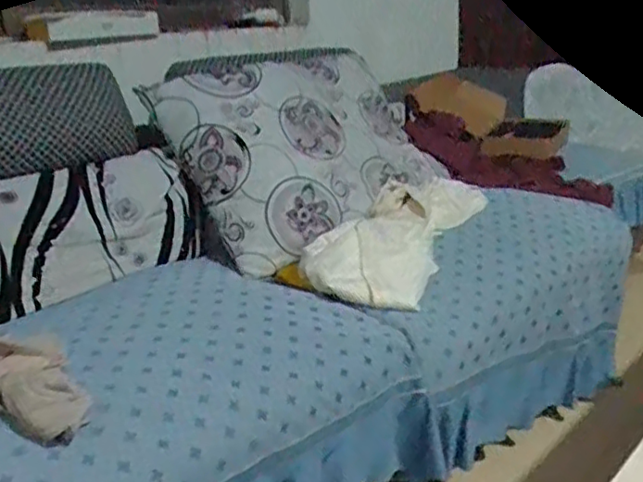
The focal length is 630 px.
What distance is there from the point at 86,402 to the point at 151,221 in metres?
0.629

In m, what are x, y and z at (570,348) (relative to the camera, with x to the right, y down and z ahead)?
(0.602, 0.259, 1.529)

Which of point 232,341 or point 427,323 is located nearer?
point 232,341

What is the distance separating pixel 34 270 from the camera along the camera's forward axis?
124.9cm

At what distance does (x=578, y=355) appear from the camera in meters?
1.563

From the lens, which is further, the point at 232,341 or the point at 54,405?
the point at 232,341

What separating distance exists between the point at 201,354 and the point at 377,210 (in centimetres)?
70.0

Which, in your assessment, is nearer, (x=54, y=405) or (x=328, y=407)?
(x=54, y=405)

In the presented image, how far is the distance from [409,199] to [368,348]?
1.786 ft

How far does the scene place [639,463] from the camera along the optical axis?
0.675 metres

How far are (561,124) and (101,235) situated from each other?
1.559m

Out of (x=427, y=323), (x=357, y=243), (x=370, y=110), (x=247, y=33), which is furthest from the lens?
(x=247, y=33)

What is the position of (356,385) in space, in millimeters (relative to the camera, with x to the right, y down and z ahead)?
(60, 248, 1089)

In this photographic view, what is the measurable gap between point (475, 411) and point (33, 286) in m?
0.912

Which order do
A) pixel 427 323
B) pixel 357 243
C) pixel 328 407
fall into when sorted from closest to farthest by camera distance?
pixel 328 407 < pixel 427 323 < pixel 357 243

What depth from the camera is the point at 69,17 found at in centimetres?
130.8

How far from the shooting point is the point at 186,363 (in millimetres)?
1000

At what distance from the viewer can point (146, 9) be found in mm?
1670

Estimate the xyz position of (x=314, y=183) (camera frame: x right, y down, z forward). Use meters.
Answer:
(-0.016, -0.135, 1.498)

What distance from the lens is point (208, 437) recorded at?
91.4 cm

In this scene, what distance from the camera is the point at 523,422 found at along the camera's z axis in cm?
146.8

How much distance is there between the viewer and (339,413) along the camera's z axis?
41.91 inches

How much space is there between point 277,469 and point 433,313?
0.452m
